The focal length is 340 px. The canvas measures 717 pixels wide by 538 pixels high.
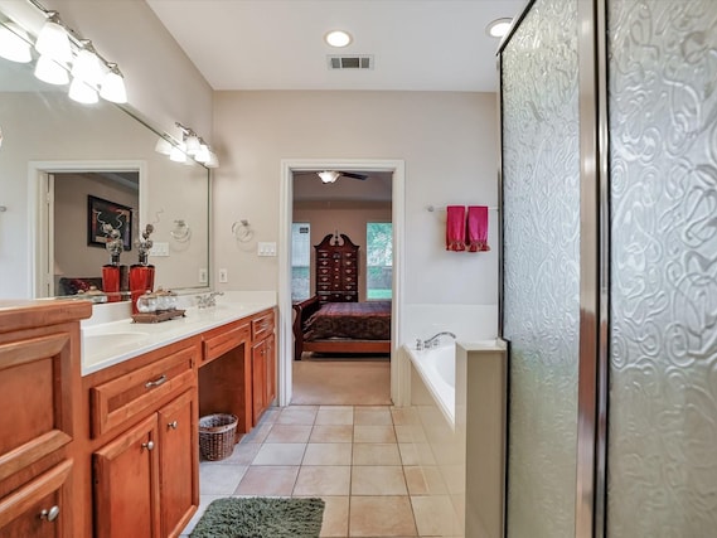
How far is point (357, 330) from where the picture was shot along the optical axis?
14.0 ft

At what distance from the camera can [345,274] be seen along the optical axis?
6.67 meters

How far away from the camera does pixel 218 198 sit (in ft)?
9.57

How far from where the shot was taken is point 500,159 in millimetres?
1104

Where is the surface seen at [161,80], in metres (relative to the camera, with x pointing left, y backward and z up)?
(1.28, -2.21, 1.23)

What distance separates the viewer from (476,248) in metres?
2.85

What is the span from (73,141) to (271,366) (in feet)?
6.26

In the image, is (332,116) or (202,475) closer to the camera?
(202,475)

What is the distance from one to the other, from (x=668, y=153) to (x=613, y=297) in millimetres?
237

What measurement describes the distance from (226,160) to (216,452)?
7.35ft

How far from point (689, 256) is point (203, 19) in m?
2.69

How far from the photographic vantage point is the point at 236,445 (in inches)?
87.2

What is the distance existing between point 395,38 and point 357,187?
384 cm

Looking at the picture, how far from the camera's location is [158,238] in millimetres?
2222

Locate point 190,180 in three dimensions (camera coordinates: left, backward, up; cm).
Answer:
(130, -263, 68)

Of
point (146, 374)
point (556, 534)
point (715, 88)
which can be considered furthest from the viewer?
point (146, 374)

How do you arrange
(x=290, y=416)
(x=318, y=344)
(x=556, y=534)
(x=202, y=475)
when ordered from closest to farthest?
(x=556, y=534) → (x=202, y=475) → (x=290, y=416) → (x=318, y=344)

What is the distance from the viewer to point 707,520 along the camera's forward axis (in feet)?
1.35

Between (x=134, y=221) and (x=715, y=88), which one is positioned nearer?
(x=715, y=88)

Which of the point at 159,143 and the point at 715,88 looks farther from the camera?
the point at 159,143

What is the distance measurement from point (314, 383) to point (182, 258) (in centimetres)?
178

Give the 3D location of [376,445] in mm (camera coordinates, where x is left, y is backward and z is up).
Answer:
(-119, -2243, -1173)

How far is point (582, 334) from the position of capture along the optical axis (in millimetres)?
648
